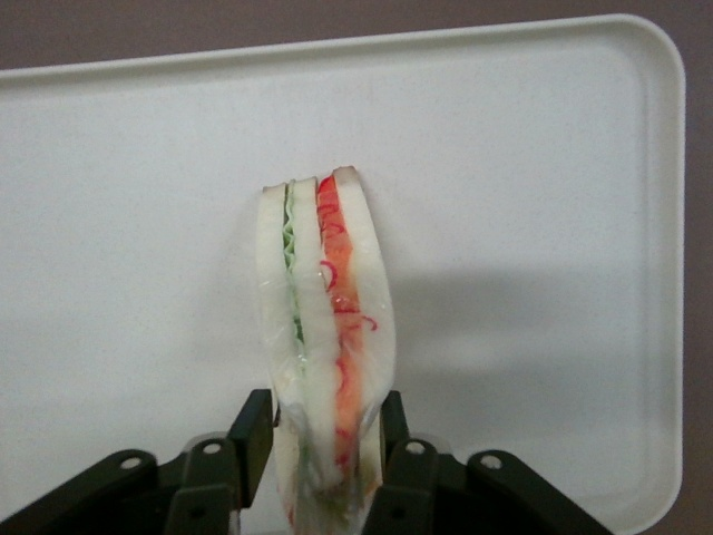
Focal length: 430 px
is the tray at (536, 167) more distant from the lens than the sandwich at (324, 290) yes
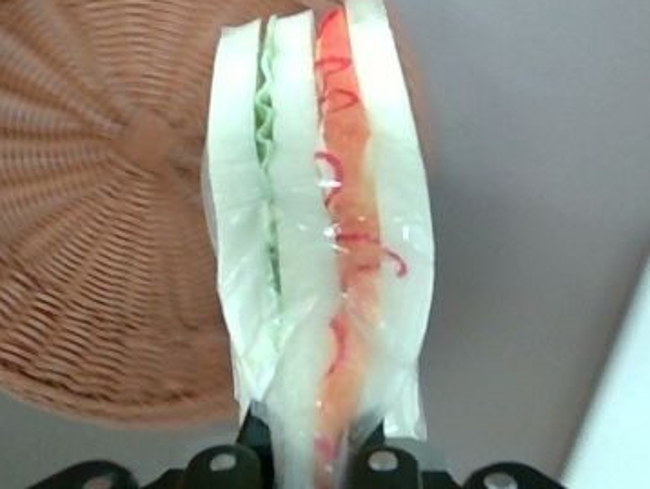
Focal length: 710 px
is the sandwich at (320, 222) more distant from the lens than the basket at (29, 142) no
